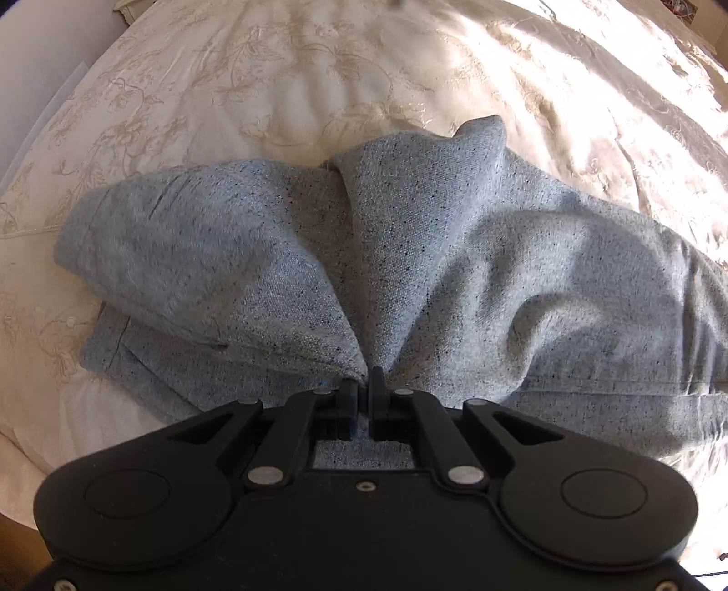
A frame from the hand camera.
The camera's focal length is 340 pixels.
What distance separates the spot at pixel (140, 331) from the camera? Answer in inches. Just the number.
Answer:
8.8
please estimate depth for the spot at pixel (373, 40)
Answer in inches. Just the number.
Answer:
13.0
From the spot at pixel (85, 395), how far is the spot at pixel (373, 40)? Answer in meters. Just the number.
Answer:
0.492
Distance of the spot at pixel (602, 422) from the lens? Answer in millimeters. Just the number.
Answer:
198
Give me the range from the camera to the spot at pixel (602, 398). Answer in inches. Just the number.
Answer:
7.9
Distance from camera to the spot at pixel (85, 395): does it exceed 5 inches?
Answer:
Yes.
